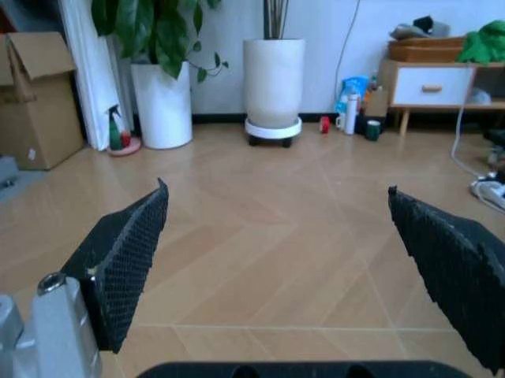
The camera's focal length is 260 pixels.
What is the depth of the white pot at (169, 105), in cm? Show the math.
True span: about 33.8 cm
Opposite edges: (137, 107), (190, 104)
Span in the image = sqrt((190 - 137)^2 + (107 - 104)^2) = 53 px
Distance from the camera = focal length * true span / span in the image = 260 * 33.8 / 53 = 165.8 cm
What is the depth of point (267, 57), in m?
1.503
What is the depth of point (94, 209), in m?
1.164
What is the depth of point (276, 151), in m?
1.658
